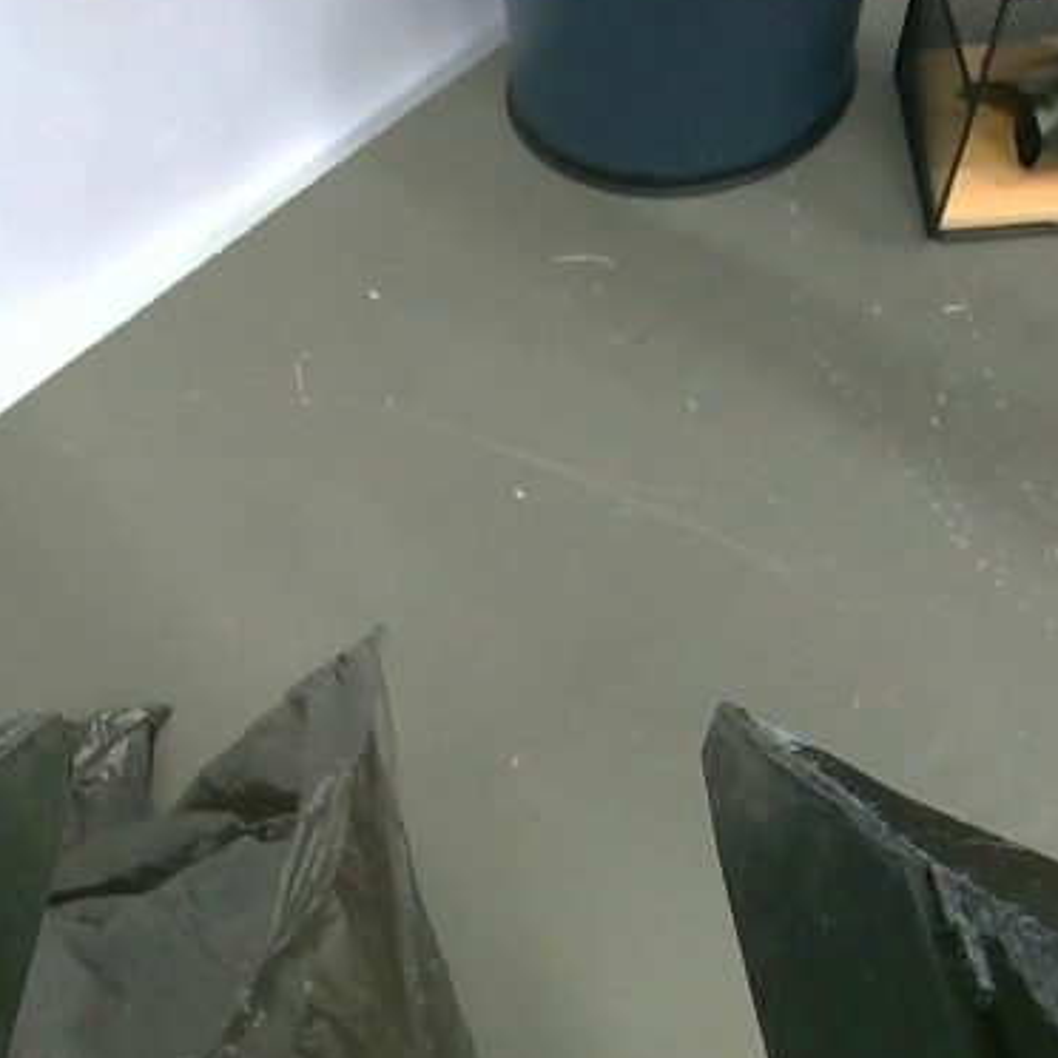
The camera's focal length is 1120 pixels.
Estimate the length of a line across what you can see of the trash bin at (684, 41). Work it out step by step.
Actual size: about 21.3 cm
Edge pixels: (513, 52), (854, 52)
Size in pixels = 854 - 513 = 341 px
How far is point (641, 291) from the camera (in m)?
0.689
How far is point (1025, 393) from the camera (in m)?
0.605
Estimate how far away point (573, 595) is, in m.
0.602
